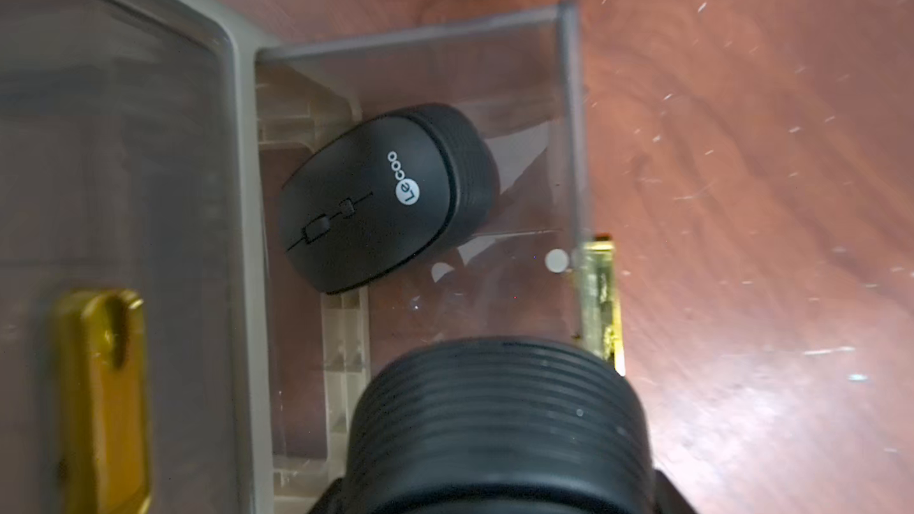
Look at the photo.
**What would a ruler say the mouse seen at x=396, y=190 is, lengthwise?**
roughly 0.101 m

